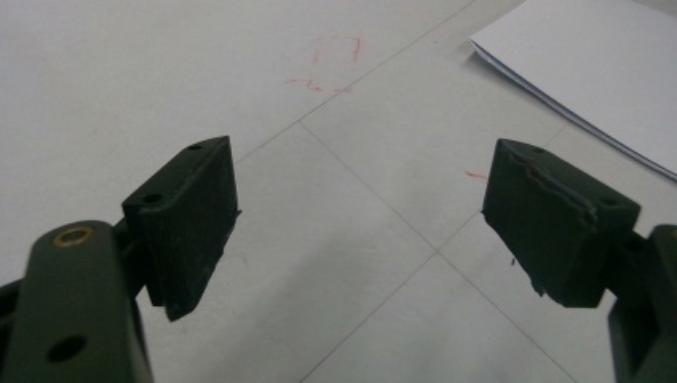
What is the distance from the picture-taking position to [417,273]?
13.8 cm

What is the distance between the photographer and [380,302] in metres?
0.13

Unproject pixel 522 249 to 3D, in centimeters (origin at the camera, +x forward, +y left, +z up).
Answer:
(9.0, -4.8, -1.5)

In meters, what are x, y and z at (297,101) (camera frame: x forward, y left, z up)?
(0.183, 0.022, 0.048)

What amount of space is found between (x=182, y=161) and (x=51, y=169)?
129 mm

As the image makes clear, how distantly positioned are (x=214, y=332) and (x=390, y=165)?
102 millimetres

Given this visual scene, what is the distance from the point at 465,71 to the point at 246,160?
0.412ft

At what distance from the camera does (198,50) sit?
206 mm

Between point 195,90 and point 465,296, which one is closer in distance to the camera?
point 465,296

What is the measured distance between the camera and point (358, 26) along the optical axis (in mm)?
208

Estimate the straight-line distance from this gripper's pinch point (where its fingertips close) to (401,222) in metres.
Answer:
0.05

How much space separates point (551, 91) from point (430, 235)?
0.10m

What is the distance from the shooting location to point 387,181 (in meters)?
0.16

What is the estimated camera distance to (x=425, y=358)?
0.12 metres

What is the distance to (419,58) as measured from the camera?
19.4 centimetres

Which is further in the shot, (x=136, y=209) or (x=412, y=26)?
(x=412, y=26)

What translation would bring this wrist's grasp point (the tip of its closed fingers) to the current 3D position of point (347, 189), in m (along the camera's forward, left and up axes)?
(0.050, 0.001, -0.003)

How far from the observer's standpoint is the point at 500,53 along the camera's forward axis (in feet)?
0.59

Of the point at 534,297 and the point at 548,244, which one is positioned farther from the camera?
the point at 534,297

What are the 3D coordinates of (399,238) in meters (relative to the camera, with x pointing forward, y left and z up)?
(0.145, -0.026, -0.020)

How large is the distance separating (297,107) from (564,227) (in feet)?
0.45

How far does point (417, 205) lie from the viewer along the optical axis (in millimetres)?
152

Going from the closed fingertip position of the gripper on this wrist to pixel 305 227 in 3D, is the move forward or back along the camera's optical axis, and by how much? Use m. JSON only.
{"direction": "forward", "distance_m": 0.041}

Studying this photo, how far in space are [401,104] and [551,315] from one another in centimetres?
11.4

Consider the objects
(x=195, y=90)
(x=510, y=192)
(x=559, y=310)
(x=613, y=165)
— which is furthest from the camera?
(x=195, y=90)

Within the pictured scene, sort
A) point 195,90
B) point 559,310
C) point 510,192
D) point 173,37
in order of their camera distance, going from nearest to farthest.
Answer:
point 510,192 → point 559,310 → point 195,90 → point 173,37

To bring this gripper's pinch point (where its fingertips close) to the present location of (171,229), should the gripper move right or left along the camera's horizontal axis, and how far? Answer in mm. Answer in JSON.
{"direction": "left", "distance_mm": 39}
